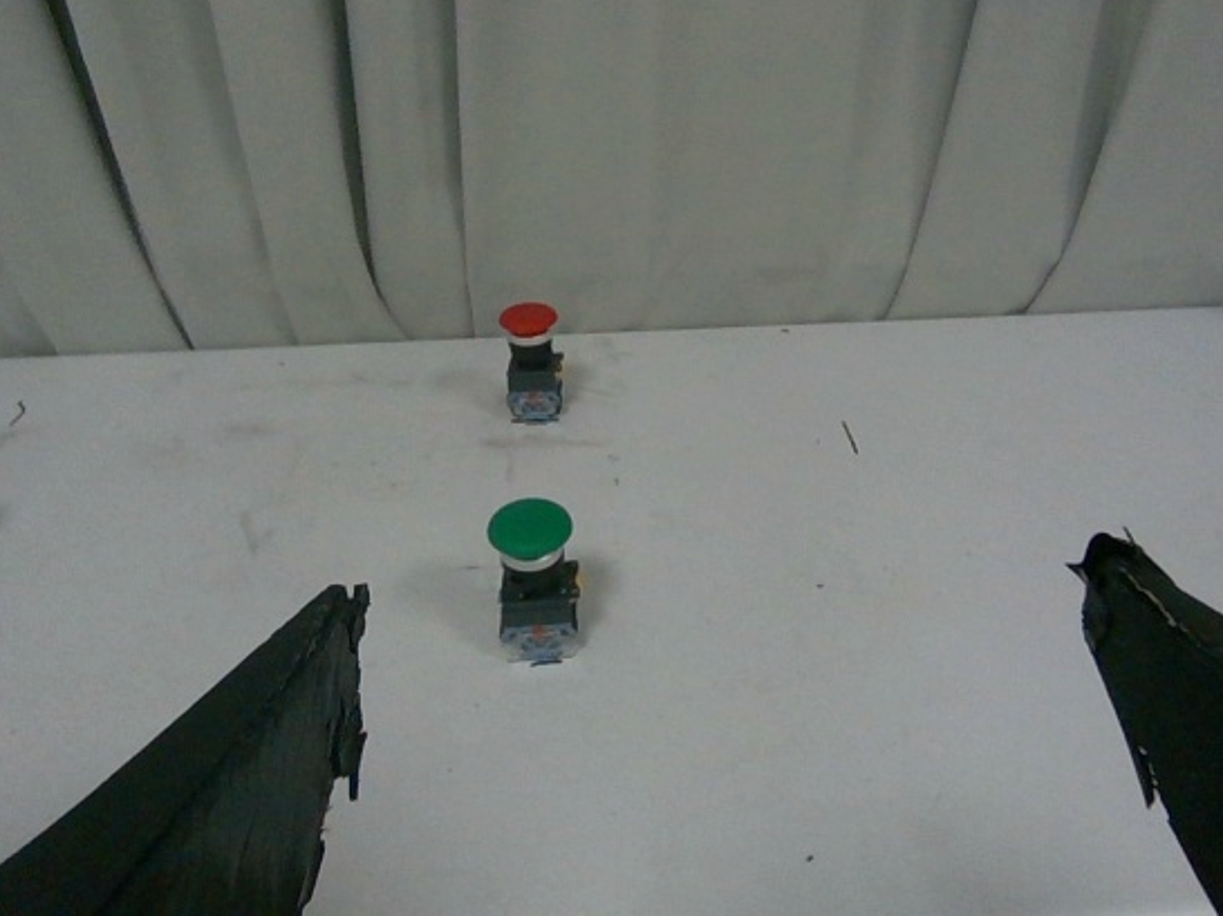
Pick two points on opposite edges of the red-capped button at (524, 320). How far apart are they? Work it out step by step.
True size ≈ 3.7 cm
Edge pixels: (500, 320), (556, 320)
Apparent size = 556 − 500 = 56 px
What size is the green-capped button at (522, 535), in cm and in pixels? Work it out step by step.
True size ≈ 3.5 cm
Edge pixels: (503, 555), (554, 504)
Apparent size = √((554 − 503)² + (555 − 504)²) = 72 px
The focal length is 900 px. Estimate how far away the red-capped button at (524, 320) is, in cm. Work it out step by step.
Depth = focal length × true size ÷ apparent size = 900 × 3.7 ÷ 56 = 59.5 cm
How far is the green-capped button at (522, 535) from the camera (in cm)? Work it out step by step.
Depth = focal length × true size ÷ apparent size = 900 × 3.5 ÷ 72 = 43.8 cm
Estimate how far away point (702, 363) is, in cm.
67.5
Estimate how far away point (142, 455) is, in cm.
59.6
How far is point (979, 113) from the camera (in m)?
0.606
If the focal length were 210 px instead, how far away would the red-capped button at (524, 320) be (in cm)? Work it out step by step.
Depth = focal length × true size ÷ apparent size = 210 × 3.7 ÷ 56 = 13.9 cm
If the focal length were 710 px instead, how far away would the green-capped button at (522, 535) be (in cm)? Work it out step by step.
Depth = focal length × true size ÷ apparent size = 710 × 3.5 ÷ 72 = 34.5 cm
